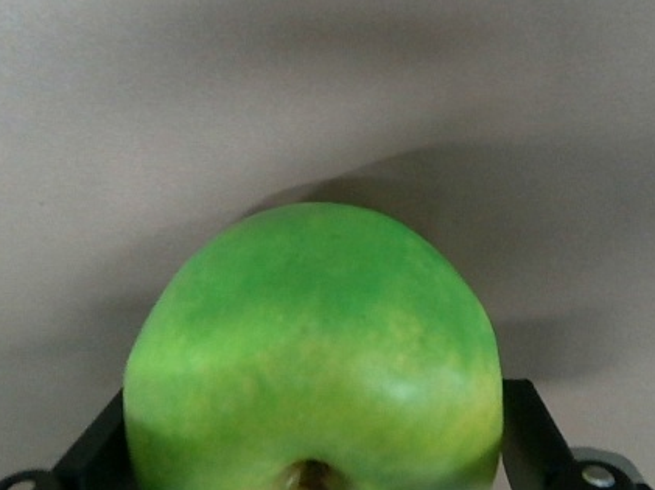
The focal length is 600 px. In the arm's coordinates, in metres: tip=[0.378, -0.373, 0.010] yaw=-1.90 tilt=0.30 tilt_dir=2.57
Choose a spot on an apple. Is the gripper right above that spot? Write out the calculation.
Apple: pixel (316, 377)
Going straight down, the gripper lands at: (337, 349)
Gap right in the picture: about 0.005 m, after correcting for the viewing angle (in raw pixels, the point is left of the landing spot)
Gap up in the picture: about 0.046 m, after correcting for the viewing angle (in raw pixels, the point is below the landing spot)
Picture right, in the arm's axes = (cos(yaw), sin(yaw)) = (cos(-1.90), sin(-1.90)) = (-0.323, -0.946)
Picture up, in the arm's axes = (-sin(yaw), cos(yaw)) = (0.946, -0.323)
Move = gap right * picture right + gap up * picture up = 0.005 * (-0.323, -0.946) + 0.046 * (0.946, -0.323) = (0.042, -0.020) m
New position = tip + move = (0.378, -0.373) + (0.042, -0.020) = (0.420, -0.393) m
Length of the move = sqrt(0.042^2 + (-0.020)^2) = 0.047 m
Lined up (within 0.02 m)? 0.047 >= 0.02, so no
